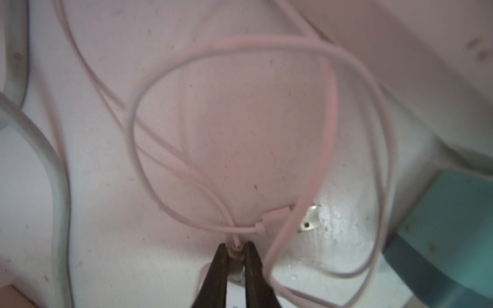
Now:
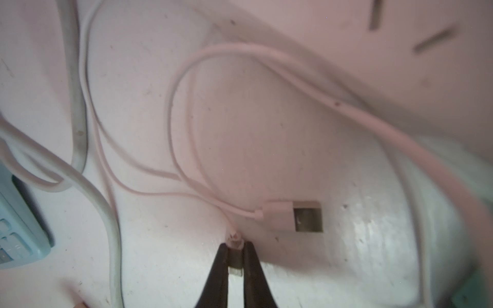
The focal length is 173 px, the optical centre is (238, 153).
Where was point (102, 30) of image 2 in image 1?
out of view
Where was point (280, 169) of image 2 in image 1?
[265, 113]
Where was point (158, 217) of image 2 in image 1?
[122, 169]
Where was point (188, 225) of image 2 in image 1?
[159, 178]
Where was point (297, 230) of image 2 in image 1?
moved
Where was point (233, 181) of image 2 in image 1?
[215, 126]
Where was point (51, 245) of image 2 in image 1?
out of view
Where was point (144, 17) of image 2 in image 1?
out of view
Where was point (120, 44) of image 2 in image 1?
out of view
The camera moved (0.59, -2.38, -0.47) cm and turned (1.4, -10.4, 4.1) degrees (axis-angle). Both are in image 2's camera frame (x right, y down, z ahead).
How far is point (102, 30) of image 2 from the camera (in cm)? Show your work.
In image 1: out of view, so can't triangulate
Depth ≈ 9.7 cm
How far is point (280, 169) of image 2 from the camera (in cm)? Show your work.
In image 1: (265, 113)
Lens distortion: small
With the camera's turn undone = (265, 113) rotated by (-1.4, 10.4, -4.1) degrees = (295, 113)
Disparity in y = 113 - 169 = -56 px
Pixels from centre = 113 - 153 = -40 px
Depth = (focal length × move down - pixels from centre × move ahead) / disparity = (173 × (-2.38) - (-40) × (-0.47)) / (-56) = (-411.74 - 18.8) / (-56) = -430.54 / (-56) = 7.7 cm
